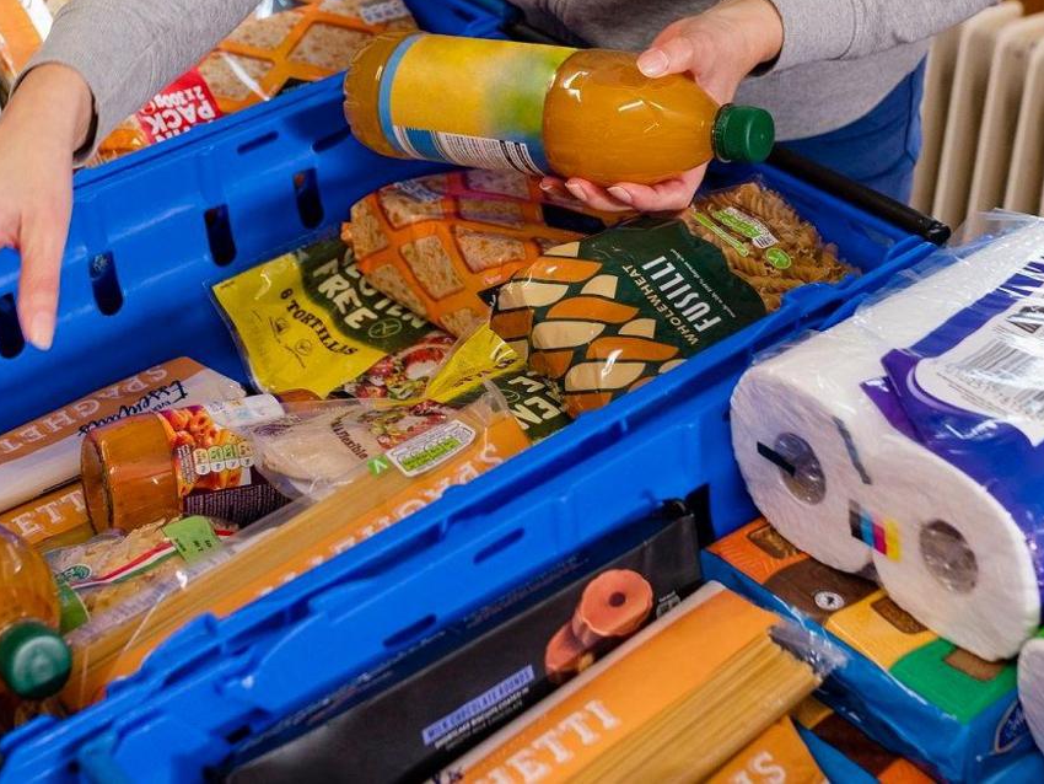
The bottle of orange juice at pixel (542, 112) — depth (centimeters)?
About 140.0 centimeters

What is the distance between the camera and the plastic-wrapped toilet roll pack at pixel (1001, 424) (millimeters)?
About 1168 millimeters

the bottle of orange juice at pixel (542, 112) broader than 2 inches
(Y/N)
Y

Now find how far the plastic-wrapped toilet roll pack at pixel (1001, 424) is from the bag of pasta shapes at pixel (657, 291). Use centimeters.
About 25.2 centimeters

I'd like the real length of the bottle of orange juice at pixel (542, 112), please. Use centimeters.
About 23.5 centimeters

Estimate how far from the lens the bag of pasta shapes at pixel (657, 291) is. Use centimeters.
About 137.1 centimeters

